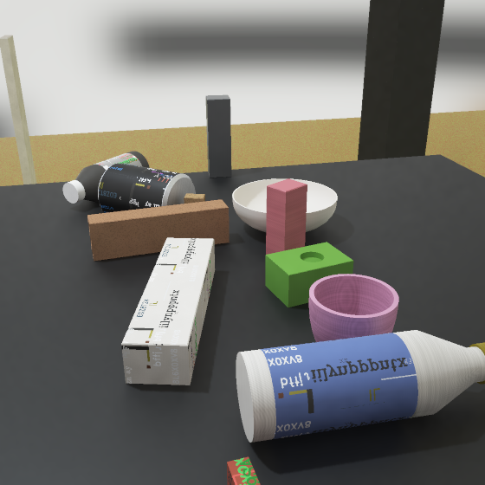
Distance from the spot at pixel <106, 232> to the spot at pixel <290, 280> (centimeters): 23.0 cm
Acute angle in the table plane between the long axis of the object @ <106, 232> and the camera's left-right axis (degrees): 18°
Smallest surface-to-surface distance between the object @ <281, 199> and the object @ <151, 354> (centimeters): 6.0 cm
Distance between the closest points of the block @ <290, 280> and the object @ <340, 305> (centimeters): 5.4 cm
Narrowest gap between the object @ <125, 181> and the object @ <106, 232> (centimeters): 0.7 cm
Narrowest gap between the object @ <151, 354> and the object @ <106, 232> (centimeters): 4.7 cm
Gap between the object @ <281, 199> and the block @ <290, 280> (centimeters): 2.0 cm
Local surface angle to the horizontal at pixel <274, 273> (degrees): 90°
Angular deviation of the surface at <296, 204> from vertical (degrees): 0°
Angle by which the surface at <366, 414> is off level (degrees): 81°
